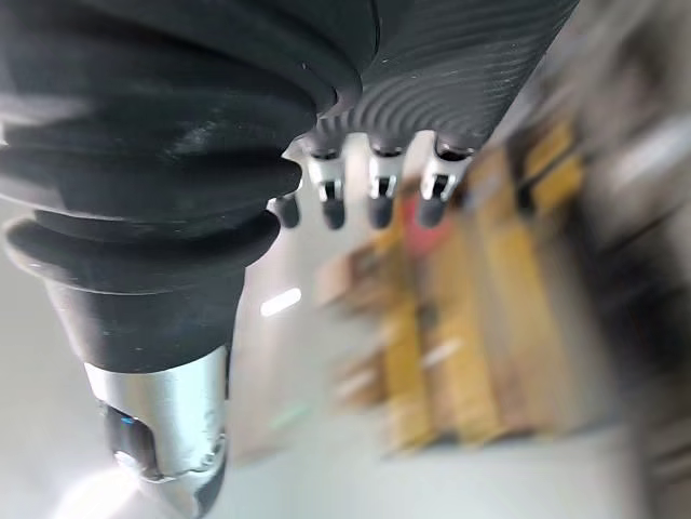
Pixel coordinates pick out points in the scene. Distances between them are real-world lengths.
> How far are point (162, 141) and point (15, 125) from each other?
2 centimetres
> Let me know the depth of point (194, 341).
8 centimetres
> does point (398, 112) exceed 5 centimetres in distance from the camera
(yes/no)
yes
> So how far is point (138, 109) from point (194, 341)?
5 centimetres
